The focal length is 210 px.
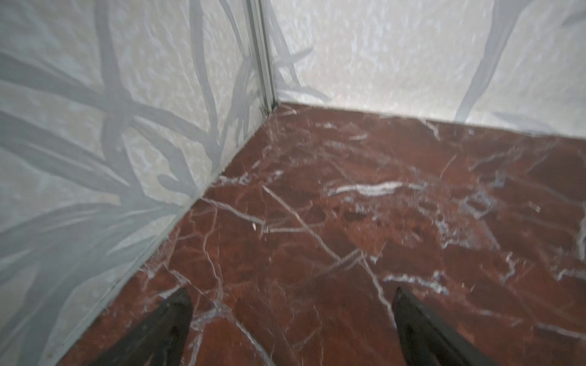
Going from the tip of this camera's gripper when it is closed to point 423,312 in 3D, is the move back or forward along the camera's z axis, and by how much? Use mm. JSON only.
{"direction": "back", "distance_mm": 20}

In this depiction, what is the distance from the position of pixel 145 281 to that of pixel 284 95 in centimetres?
42.2

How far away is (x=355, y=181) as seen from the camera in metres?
0.286

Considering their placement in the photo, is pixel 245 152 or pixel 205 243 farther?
pixel 245 152

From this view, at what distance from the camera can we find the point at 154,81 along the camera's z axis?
0.875 ft

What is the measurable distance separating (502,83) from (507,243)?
26.4 cm

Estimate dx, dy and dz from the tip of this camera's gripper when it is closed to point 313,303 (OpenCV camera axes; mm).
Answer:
(21, 54, 96)

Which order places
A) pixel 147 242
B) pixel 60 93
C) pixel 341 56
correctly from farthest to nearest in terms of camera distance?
pixel 341 56
pixel 147 242
pixel 60 93

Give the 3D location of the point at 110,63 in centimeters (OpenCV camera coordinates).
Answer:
(-19.6, -12.0, 22.2)

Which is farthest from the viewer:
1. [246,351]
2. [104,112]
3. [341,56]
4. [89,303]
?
[341,56]

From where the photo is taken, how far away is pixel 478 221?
22.9 centimetres

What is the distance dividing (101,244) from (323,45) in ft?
1.482

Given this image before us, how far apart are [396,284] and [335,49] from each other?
380 mm

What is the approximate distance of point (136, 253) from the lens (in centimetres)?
28.9

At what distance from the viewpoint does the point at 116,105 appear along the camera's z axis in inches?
9.25

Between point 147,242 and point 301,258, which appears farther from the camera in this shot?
point 147,242

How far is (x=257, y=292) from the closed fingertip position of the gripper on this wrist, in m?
0.122

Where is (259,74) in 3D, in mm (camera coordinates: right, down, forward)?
(-69, -218, 445)

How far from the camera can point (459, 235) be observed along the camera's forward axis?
0.723 ft

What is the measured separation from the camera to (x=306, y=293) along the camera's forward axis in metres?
0.197

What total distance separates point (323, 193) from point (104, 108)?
0.268 metres

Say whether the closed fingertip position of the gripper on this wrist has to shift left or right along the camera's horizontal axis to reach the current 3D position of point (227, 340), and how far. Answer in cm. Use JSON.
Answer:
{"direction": "left", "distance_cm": 5.5}

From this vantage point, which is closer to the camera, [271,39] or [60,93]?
[60,93]

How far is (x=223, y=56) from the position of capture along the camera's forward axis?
0.360m

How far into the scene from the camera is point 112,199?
0.823ft

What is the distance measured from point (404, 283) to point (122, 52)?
0.374 m

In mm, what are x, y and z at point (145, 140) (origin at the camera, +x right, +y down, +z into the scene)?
(-194, -52, 272)
